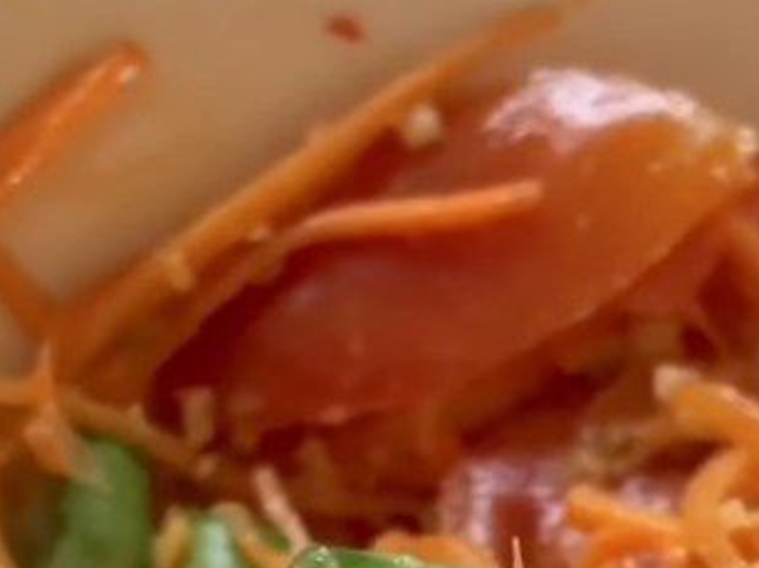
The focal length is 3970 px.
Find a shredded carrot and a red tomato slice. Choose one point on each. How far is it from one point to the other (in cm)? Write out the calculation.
Shredded carrot: pixel (275, 191), depth ≈ 25.5 cm
Red tomato slice: pixel (480, 272), depth ≈ 25.6 cm
Gap in the image plane ≈ 1.4 cm
Depth gap = 25.6 - 25.5 = 0.1 cm
Total distance = √(gap in the image plane² + depth gap²) = √(1.4² + 0.1²) = 1.4 cm
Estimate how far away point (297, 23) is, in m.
0.255
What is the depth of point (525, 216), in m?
0.256
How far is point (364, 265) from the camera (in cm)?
25.6
